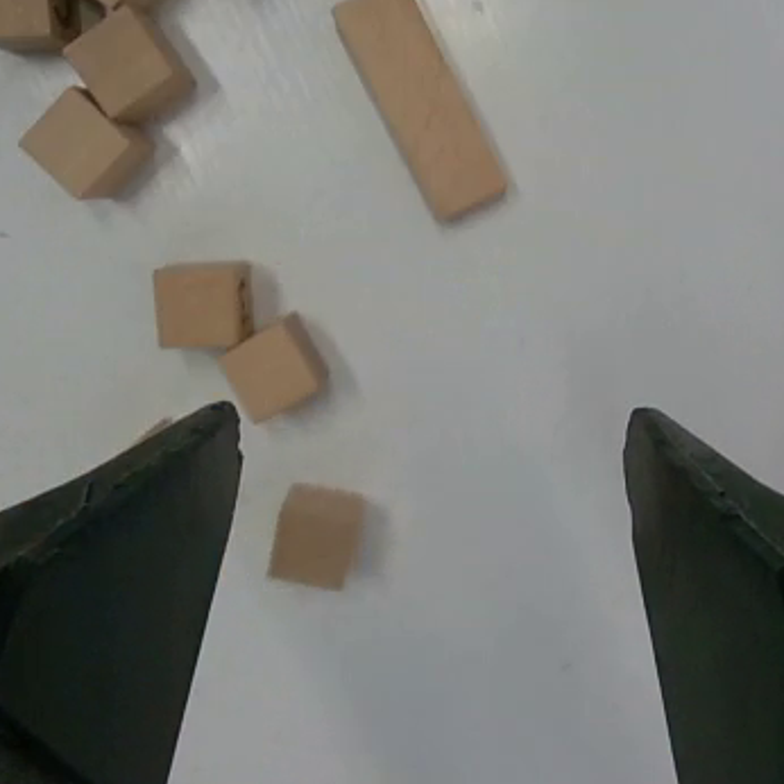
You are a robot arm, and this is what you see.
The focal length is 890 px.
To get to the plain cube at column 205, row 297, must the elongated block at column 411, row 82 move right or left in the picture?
left
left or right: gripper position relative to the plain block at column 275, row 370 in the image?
right
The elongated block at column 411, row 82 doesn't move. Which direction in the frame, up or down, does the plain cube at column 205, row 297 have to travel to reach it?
up
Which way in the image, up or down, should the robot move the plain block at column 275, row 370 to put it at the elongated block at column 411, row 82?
up
